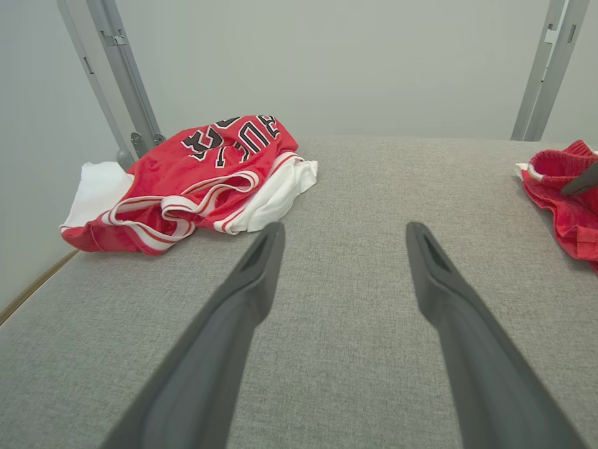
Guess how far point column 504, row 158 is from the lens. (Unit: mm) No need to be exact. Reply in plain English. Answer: Point column 504, row 158 sits 365 millimetres from the camera.
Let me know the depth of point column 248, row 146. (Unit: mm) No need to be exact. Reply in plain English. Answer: In camera coordinates, point column 248, row 146 has a depth of 384 millimetres.
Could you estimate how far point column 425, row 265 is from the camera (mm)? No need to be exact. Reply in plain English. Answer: In camera coordinates, point column 425, row 265 has a depth of 83 millimetres.
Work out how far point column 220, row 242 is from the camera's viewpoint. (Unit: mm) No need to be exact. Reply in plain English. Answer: From where the picture was taken, point column 220, row 242 is about 293 millimetres away.
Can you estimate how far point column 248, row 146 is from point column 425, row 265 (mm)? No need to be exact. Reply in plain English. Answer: The 3D distance between point column 425, row 265 and point column 248, row 146 comes to 334 millimetres.
